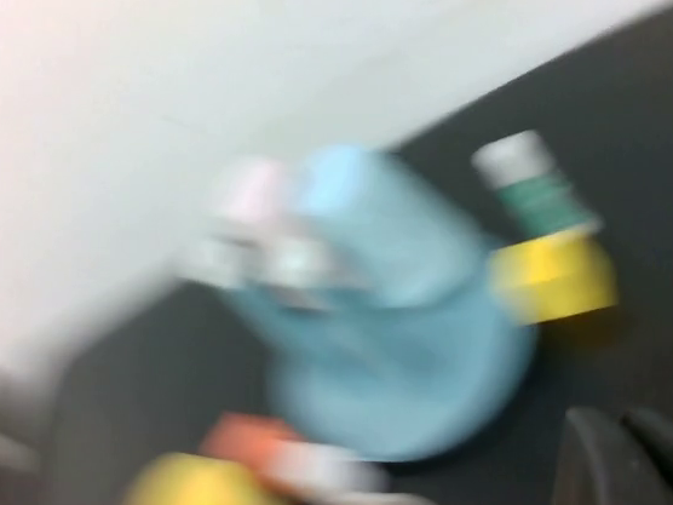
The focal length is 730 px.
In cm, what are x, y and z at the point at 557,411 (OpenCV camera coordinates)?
(10.8, 7.8, 36.2)

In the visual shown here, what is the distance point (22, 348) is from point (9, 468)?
19.5 centimetres

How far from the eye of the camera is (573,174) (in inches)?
17.90

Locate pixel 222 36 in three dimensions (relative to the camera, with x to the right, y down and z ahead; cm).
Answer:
(-8.6, -16.2, 54.9)

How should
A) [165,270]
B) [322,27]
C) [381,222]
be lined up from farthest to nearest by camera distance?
[165,270] > [322,27] > [381,222]

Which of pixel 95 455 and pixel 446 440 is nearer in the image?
pixel 446 440

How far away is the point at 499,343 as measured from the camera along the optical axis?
0.40m

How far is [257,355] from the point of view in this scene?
54.5 centimetres

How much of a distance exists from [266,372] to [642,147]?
286mm

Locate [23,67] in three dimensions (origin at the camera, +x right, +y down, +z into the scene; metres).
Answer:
(-0.249, -0.148, 0.581)

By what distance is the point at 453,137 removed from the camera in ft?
1.81

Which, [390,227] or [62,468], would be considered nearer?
[390,227]

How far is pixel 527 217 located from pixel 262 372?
216mm

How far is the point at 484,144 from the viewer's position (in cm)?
52.5

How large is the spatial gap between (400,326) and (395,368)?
6.5cm

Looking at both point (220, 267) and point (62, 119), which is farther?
point (62, 119)

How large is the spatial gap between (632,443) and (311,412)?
14.64 inches

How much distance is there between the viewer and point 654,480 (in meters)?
0.09

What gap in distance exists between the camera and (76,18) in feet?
1.79

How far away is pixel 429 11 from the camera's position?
1.732ft

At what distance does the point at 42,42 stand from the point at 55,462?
0.35 metres

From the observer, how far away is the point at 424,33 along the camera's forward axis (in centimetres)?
54.0

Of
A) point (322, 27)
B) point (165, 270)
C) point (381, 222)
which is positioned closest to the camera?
point (381, 222)
